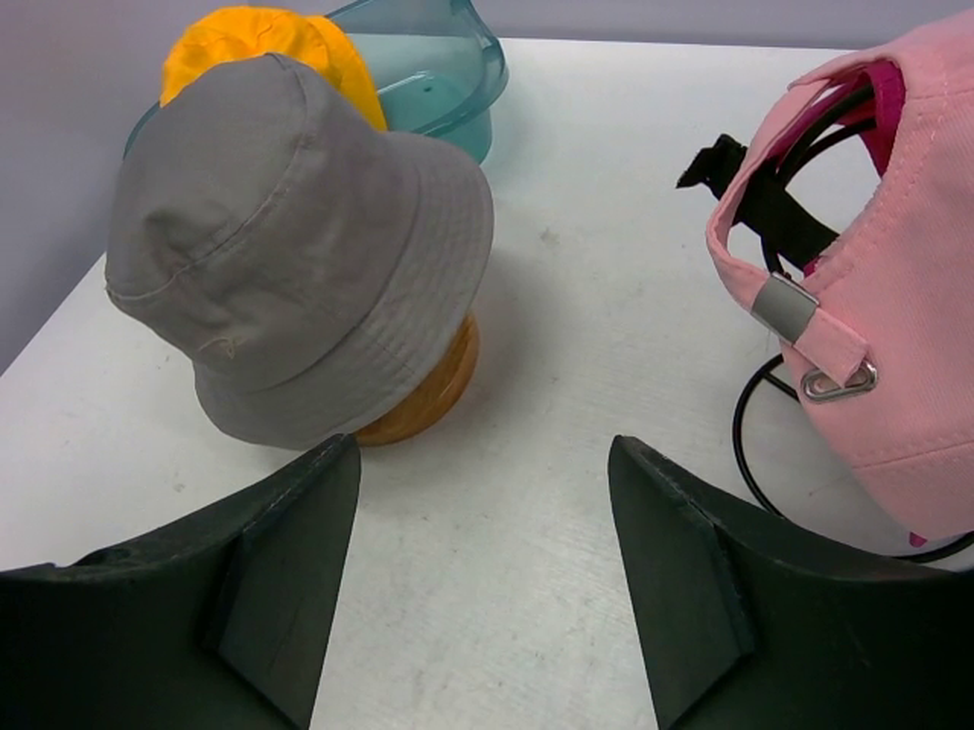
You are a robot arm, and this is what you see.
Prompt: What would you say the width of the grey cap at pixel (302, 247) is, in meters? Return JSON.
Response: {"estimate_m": 0.189}

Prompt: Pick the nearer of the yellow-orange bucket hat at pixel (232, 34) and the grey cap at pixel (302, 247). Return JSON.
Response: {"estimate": "grey cap"}

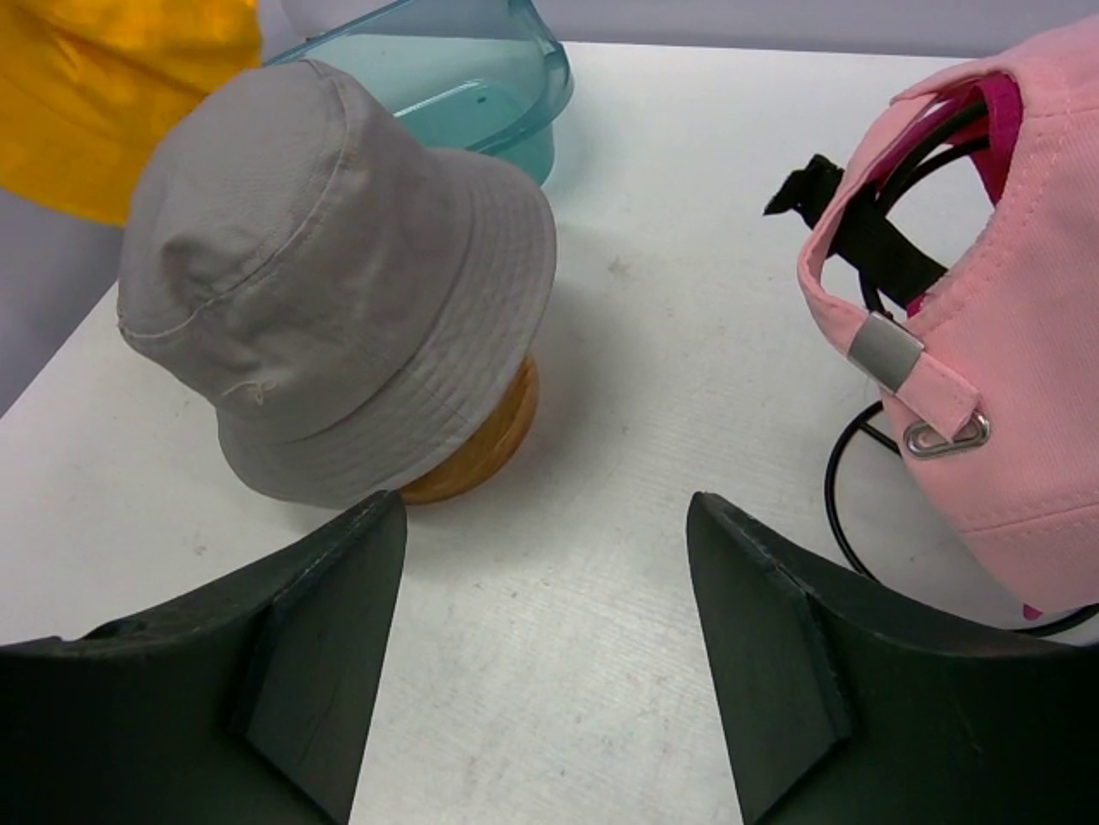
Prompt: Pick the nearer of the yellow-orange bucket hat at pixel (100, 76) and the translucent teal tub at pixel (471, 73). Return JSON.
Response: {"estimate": "yellow-orange bucket hat"}

